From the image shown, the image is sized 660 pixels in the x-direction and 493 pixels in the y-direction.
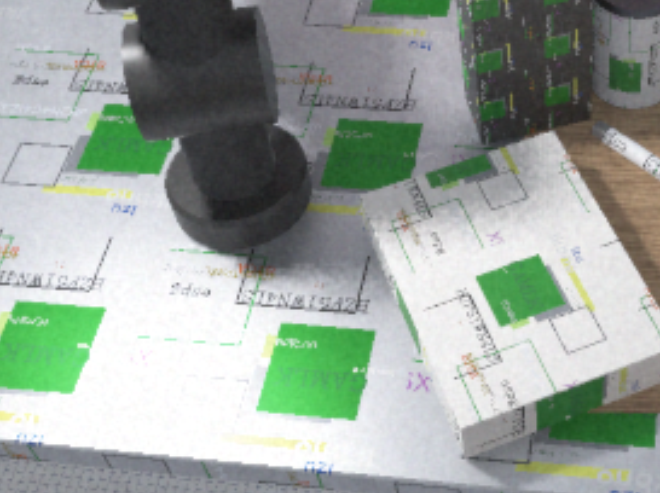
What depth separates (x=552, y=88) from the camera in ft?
3.119

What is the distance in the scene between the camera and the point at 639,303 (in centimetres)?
82.3

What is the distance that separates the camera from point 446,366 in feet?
2.684

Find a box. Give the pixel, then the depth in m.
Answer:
[518,293], 0.844 m

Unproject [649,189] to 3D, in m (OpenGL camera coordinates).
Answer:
(0.253, 0.045, -0.935)

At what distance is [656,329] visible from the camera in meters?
0.808

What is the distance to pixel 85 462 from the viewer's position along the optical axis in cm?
89.5

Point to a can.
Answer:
(637, 32)

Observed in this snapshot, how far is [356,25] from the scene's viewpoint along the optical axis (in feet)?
3.614

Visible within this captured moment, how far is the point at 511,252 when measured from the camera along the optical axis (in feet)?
2.844

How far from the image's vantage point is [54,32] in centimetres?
115.3
